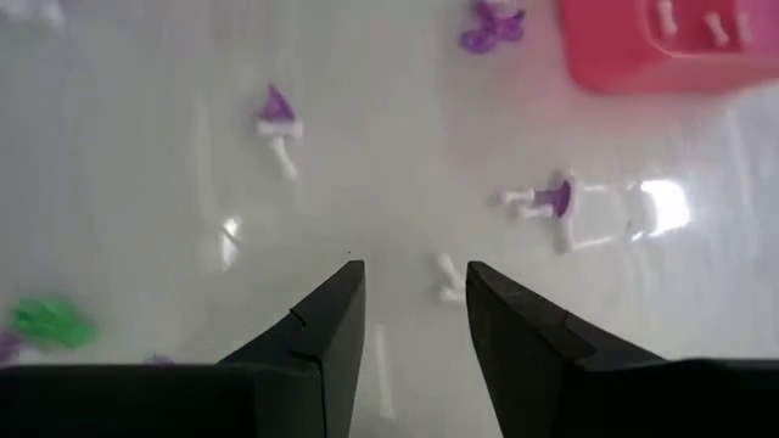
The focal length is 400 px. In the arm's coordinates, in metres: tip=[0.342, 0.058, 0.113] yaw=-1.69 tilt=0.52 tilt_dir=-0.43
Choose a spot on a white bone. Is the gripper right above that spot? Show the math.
White bone: at (712, 20)
Where the gripper would land: (370, 275)
Gap right in the picture ≈ 0.262 m
Gap up in the picture ≈ 0.194 m
Picture right, in the arm's axes = (cos(yaw), sin(yaw)) = (cos(-1.69), sin(-1.69)) = (-0.119, -0.993)
Picture up, in the arm's axes = (-sin(yaw), cos(yaw)) = (0.993, -0.119)
Move = gap right × picture right + gap up × picture up = 0.262 × (-0.119, -0.993) + 0.194 × (0.993, -0.119) = (0.161, -0.283) m
Target = tip + move = (0.342, 0.058) + (0.161, -0.283) = (0.503, -0.225) m
Length of the move = √(0.161² + (-0.283)²) = 0.326 m
Lined up (within 0.02 m)? 0.326 ≥ 0.02, so no
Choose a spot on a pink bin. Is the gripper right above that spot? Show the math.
Pink bin: at (628, 59)
Where the gripper would land: (370, 275)
Gap right in the picture ≈ 0.140 m
Gap up in the picture ≈ 0.123 m
Picture right, in the arm's axes = (cos(yaw), sin(yaw)) = (cos(-1.69), sin(-1.69)) = (-0.119, -0.993)
Picture up, in the arm's axes = (-sin(yaw), cos(yaw)) = (0.993, -0.119)
Move = gap right × picture right + gap up × picture up = 0.140 × (-0.119, -0.993) + 0.123 × (0.993, -0.119) = (0.105, -0.154) m
Target = tip + move = (0.342, 0.058) + (0.105, -0.154) = (0.447, -0.096) m
Length of the move = √(0.105² + (-0.154)²) = 0.186 m
Lined up (within 0.02 m)? 0.186 ≥ 0.02, so no
